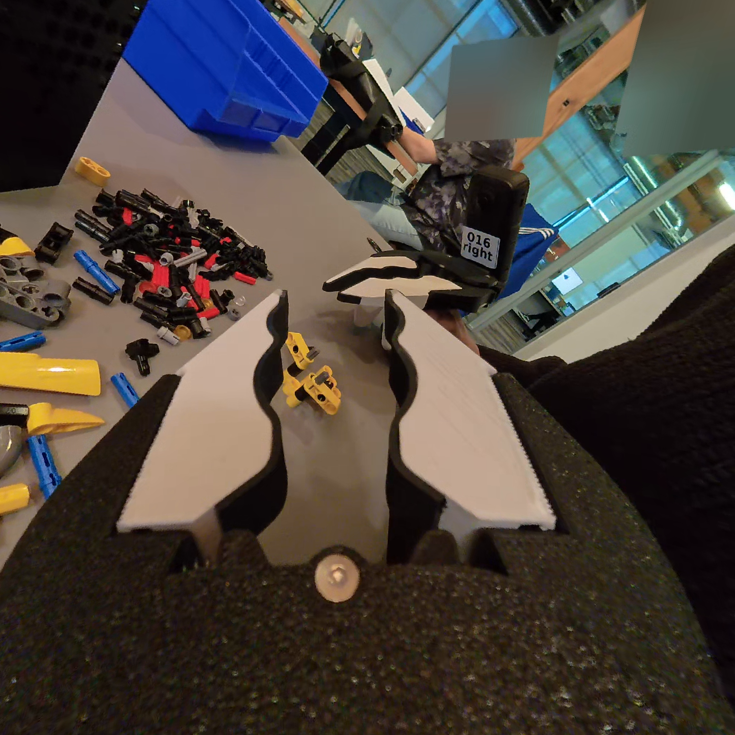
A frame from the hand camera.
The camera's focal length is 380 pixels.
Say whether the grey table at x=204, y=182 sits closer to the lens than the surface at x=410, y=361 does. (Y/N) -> N
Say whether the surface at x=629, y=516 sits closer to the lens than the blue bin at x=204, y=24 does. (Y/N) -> Y
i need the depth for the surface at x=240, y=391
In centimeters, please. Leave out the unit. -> 8.7
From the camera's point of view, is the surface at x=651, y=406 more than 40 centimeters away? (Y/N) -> N
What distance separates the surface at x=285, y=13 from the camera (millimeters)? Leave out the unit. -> 3518
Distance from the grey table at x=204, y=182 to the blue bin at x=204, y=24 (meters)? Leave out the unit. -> 0.123
